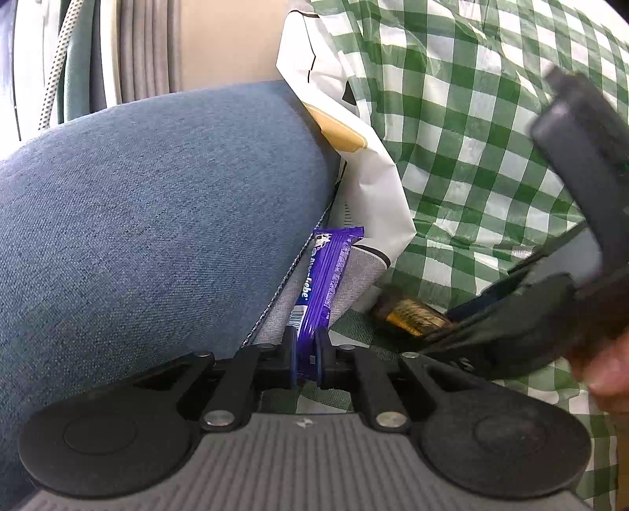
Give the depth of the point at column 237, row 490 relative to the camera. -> The point at column 237, row 490 sits about 4 centimetres away.
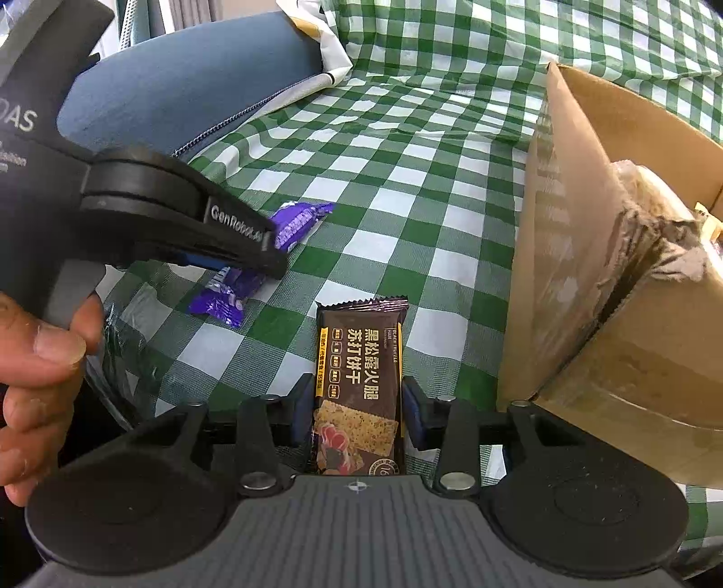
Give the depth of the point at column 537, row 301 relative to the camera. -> The point at column 537, row 301 sits about 14 centimetres away.
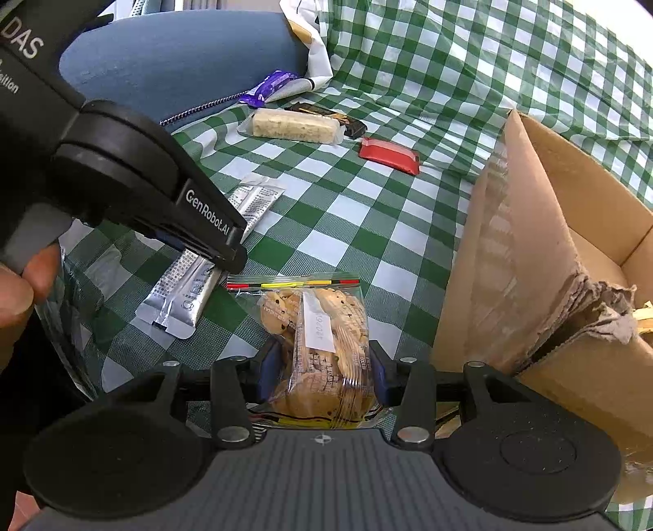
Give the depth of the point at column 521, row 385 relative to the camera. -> The point at column 521, row 385 sits about 7 centimetres away.
